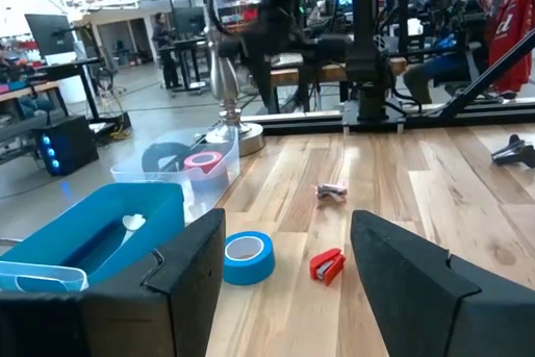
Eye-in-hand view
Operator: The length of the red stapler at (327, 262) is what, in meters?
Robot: 0.042m
